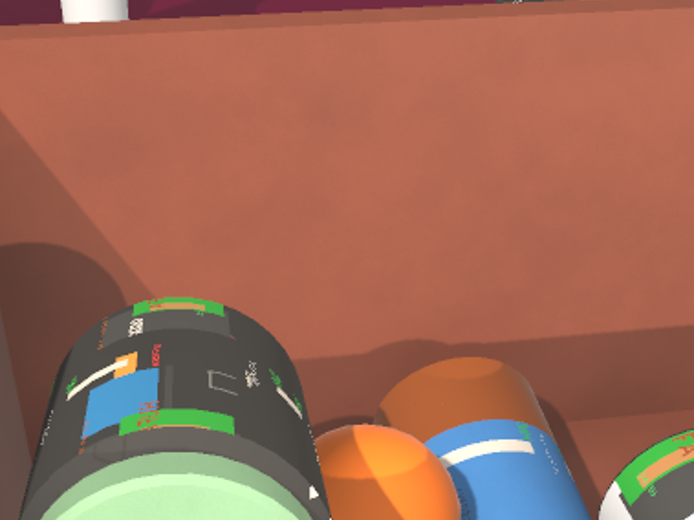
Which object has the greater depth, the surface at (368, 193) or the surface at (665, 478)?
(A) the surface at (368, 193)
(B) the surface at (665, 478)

A

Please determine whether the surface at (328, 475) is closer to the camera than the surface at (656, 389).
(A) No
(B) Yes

B

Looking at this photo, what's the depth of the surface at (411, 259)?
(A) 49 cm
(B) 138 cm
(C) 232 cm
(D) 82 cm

A

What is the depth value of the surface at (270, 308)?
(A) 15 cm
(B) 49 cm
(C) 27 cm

B

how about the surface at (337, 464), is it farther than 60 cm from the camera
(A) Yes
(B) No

B

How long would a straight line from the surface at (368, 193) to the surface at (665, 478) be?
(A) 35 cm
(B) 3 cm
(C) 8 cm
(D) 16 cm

D

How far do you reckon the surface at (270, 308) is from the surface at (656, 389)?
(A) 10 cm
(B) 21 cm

B

